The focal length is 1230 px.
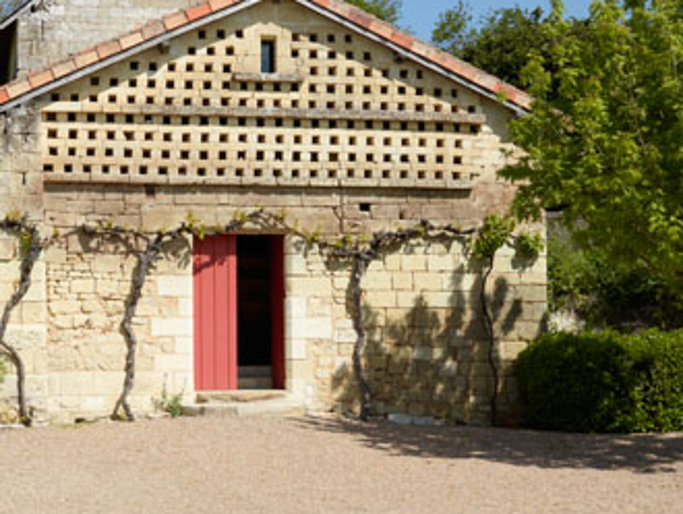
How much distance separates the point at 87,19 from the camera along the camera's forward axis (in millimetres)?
20941

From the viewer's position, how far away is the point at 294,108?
15.2m

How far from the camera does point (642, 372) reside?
1469 cm

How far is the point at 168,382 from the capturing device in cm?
1470

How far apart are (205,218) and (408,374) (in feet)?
10.5

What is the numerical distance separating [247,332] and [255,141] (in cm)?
451

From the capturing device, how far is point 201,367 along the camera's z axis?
49.5ft

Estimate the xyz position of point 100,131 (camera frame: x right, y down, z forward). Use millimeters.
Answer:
(-2900, -1507, 14614)

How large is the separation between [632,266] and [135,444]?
17.6ft

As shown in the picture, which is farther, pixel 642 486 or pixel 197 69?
pixel 197 69

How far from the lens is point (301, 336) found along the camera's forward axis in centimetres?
1511

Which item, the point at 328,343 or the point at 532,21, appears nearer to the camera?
the point at 328,343

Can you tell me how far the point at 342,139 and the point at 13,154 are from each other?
403cm

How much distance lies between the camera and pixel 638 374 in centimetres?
1467

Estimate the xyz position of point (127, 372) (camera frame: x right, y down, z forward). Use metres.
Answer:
(-2.56, 1.37, 14.48)

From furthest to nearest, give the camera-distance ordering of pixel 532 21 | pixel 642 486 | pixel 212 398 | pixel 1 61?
pixel 532 21 → pixel 1 61 → pixel 212 398 → pixel 642 486

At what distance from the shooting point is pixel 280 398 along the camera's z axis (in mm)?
15041

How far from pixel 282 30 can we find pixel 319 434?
16.7ft

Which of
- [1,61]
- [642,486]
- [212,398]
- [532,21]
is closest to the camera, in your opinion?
[642,486]

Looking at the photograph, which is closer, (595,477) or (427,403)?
(595,477)

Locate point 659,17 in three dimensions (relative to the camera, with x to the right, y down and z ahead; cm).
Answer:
(292, -220, 1167)

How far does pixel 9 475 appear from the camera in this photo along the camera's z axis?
35.6ft

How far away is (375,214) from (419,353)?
1818 mm
